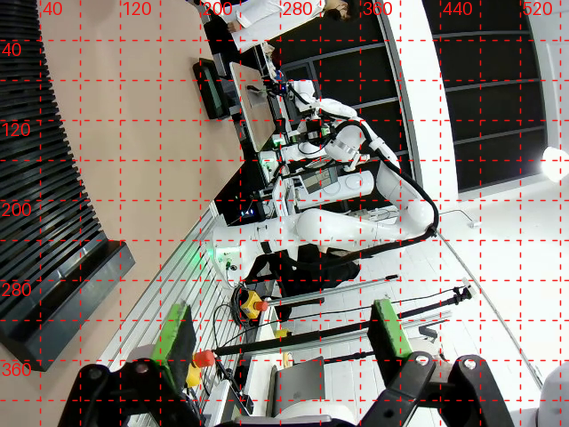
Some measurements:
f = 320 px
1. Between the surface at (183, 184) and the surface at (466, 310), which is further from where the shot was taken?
The surface at (466, 310).
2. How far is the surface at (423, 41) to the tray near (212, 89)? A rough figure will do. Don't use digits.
Four hundred forty-seven centimetres.
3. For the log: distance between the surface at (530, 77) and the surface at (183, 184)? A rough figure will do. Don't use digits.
Six hundred twenty-six centimetres.
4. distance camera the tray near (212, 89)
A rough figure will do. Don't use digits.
Eighty-seven centimetres.
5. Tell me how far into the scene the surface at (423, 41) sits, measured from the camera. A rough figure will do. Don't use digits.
Three hundred ninety-seven centimetres.
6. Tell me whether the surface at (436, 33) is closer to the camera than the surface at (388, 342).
Nope.
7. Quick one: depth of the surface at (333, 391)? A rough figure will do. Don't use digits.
Two hundred fifty-eight centimetres.
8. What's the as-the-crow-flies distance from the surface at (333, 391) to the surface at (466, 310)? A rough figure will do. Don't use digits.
One hundred sixty-three centimetres.
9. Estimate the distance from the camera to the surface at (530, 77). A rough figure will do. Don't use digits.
Four hundred eleven centimetres.
